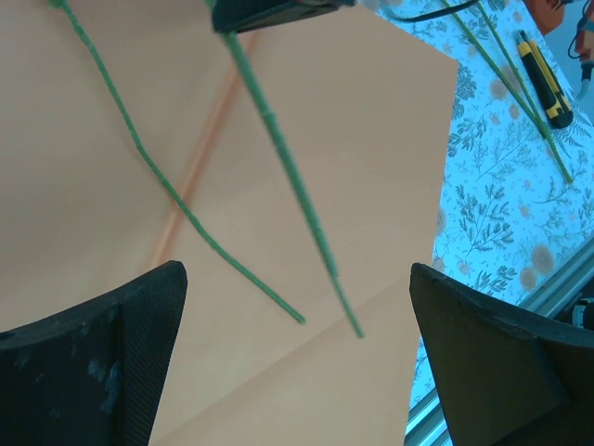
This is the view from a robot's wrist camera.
Find the distance between the yellow box cutter and the camera.
0.53 m.

Guess the length of the yellow box cutter.
0.17 m.

